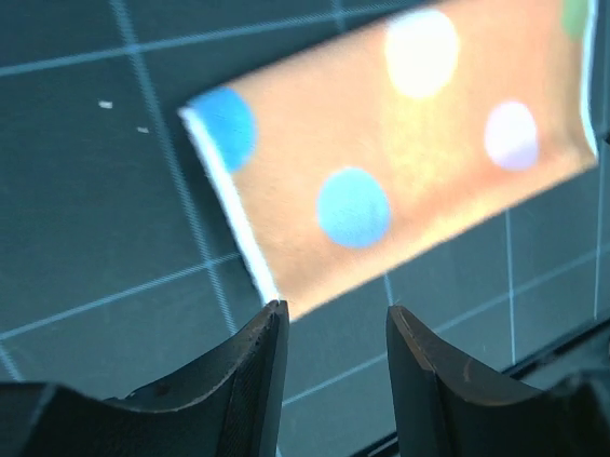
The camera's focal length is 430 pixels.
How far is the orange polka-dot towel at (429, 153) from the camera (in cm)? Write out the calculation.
True size ≈ 12.7 cm
Edge pixels: (373, 24), (463, 230)
Size in the image = √((463 − 373)² + (230 − 24)²) = 225 px
Depth = focal length × true size / size in the image = 430 × 12.7 / 225 = 24.3 cm
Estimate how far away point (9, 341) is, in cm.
20.1
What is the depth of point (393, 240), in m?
0.246
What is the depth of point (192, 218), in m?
0.221
